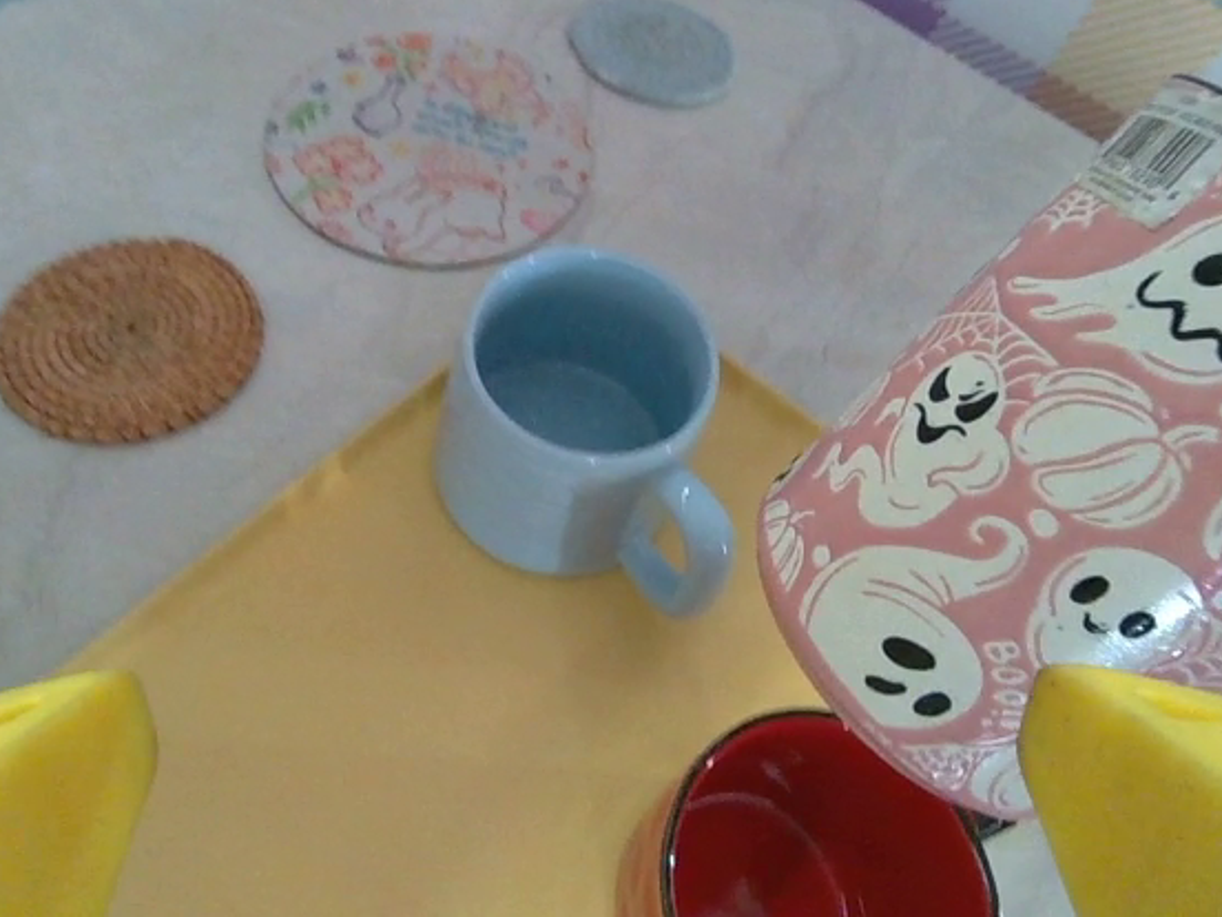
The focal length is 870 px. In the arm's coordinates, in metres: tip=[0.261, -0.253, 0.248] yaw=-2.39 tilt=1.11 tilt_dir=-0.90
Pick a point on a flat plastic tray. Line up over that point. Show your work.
Flat plastic tray: at (390, 694)
Going straight down, the gripper lands: below the image
Gap right in the image ≈ -0.030 m
Gap up in the image ≈ 0.072 m
Image right, in the arm's axes = (cos(yaw), sin(yaw)) = (cos(-2.39), sin(-2.39)) = (-0.731, -0.683)
Image up, in the arm's axes = (-sin(yaw), cos(yaw)) = (0.683, -0.731)
Move = gap right × image right + gap up × image up = -0.030 × (-0.731, -0.683) + 0.072 × (0.683, -0.731) = (0.071, -0.032) m
Target = tip + move = (0.261, -0.253) + (0.071, -0.032) = (0.332, -0.285) m
Distance to move = √(0.071² + (-0.032)²) = 0.078 m
Lined up before the move (within 0.02 m)? 0.078 ≥ 0.02, so no
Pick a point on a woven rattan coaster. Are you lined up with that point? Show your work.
Woven rattan coaster: at (127, 339)
Going straight down, the gripper lands: below the image
Gap right in the image ≈ -0.158 m
Gap up in the image ≈ 0.210 m
Image right, in the arm's axes = (cos(yaw), sin(yaw)) = (cos(-2.39), sin(-2.39)) = (-0.731, -0.683)
Image up, in the arm's axes = (-sin(yaw), cos(yaw)) = (0.683, -0.731)
Move = gap right × image right + gap up × image up = -0.158 × (-0.731, -0.683) + 0.210 × (0.683, -0.731) = (0.259, -0.046) m
Target = tip + move = (0.261, -0.253) + (0.259, -0.046) = (0.520, -0.299) m
Distance to move = √(0.259² + (-0.046)²) = 0.263 m
Lined up (within 0.02 m)? 0.263 ≥ 0.02, so no
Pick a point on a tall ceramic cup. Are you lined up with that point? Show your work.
Tall ceramic cup: at (1057, 519)
Going straight down, the gripper lands: below the image
Gap right in the image ≈ 0.079 m
Gap up in the image ≈ 0.039 m
Image right, in the arm's axes = (cos(yaw), sin(yaw)) = (cos(-2.39), sin(-2.39)) = (-0.731, -0.683)
Image up, in the arm's axes = (-sin(yaw), cos(yaw)) = (0.683, -0.731)
Move = gap right × image right + gap up × image up = 0.079 × (-0.731, -0.683) + 0.039 × (0.683, -0.731) = (-0.031, -0.082) m
Target = tip + move = (0.261, -0.253) + (-0.031, -0.082) = (0.230, -0.335) m
Distance to move = √((-0.031)² + (-0.082)²) = 0.088 m
Lined up (within 0.02 m)? 0.088 ≥ 0.02, so no
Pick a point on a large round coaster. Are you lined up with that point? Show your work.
Large round coaster: at (430, 147)
Going straight down, the gripper lands: below the image
Gap right in the image ≈ -0.045 m
Gap up in the image ≈ 0.358 m
Image right, in the arm's axes = (cos(yaw), sin(yaw)) = (cos(-2.39), sin(-2.39)) = (-0.731, -0.683)
Image up, in the arm's axes = (-sin(yaw), cos(yaw)) = (0.683, -0.731)
Move = gap right × image right + gap up × image up = -0.045 × (-0.731, -0.683) + 0.358 × (0.683, -0.731) = (0.277, -0.231) m
Target = tip + move = (0.261, -0.253) + (0.277, -0.231) = (0.538, -0.484) m
Distance to move = √(0.277² + (-0.231)²) = 0.361 m
Lined up (within 0.02 m)? 0.361 ≥ 0.02, so no
